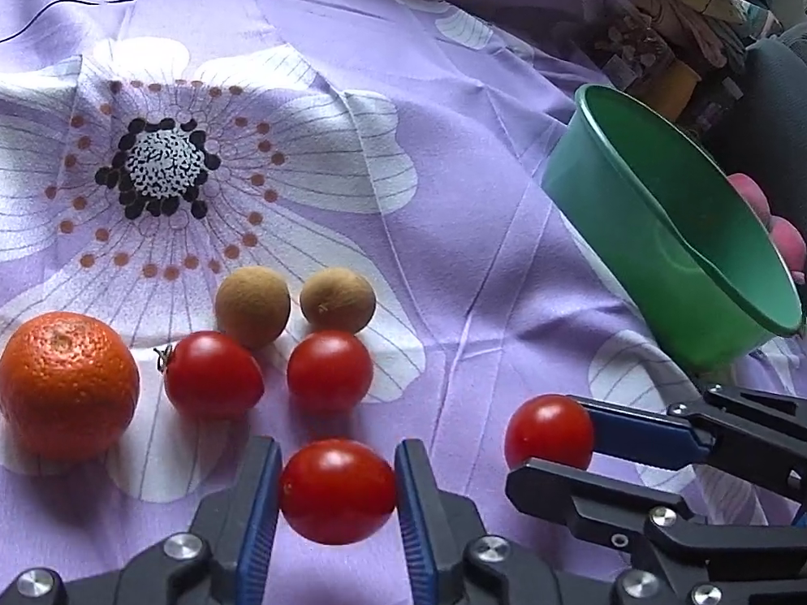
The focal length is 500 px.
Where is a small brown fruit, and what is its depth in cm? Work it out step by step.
Position in the image: (335, 298)
Edges: (301, 294), (375, 304)
Size in pixels = sqrt((375 - 301)**2 + (304 - 294)**2) = 75 px
Physical size ~ 2.7 cm
Distance = focal length * physical size / size in pixels = 500 * 2.7 / 75 = 18.0 cm
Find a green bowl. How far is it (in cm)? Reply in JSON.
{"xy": [647, 199], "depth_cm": 18.9}
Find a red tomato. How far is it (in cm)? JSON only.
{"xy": [335, 488], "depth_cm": 10.5}
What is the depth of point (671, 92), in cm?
60.5
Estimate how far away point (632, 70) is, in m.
0.52
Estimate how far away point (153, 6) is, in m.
0.28
